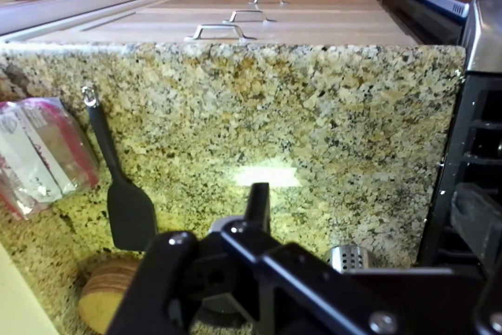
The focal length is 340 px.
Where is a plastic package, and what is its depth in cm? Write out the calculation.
Location: (48, 163)
Edges: (48, 97), (48, 205)
Size in the image = 205 − 97 = 108 px
Actual size ≈ 18.4 cm
Depth = focal length × actual size ÷ size in the image = 340 × 18.4 ÷ 108 = 57.9 cm
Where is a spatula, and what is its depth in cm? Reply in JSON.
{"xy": [131, 210], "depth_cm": 67.8}
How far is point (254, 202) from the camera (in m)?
0.14
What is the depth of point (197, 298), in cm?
11.3
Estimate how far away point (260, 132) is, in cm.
57.5
